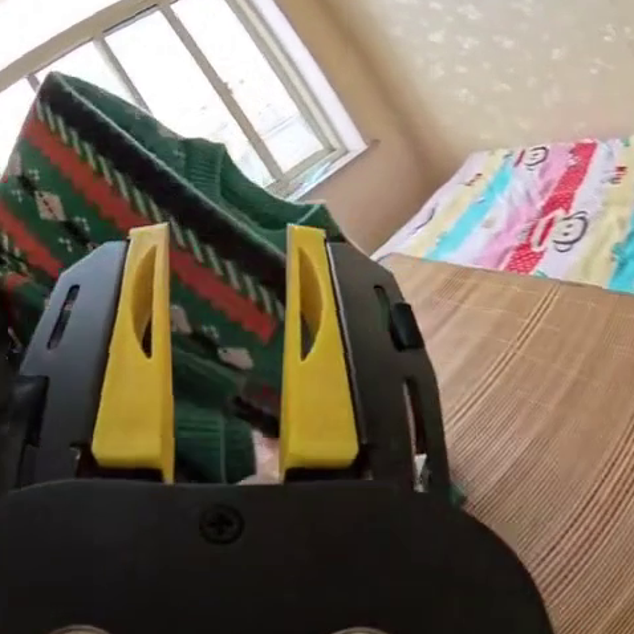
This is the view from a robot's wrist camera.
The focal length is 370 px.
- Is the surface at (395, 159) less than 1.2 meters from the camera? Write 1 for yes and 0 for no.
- 0
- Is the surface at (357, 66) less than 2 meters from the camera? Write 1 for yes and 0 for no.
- 1
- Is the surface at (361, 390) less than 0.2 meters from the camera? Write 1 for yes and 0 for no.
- 1
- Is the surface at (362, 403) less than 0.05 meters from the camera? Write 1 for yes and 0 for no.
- 0
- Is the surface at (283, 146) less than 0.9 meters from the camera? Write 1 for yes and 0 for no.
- 0
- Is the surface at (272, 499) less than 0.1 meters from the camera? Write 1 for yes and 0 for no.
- 1
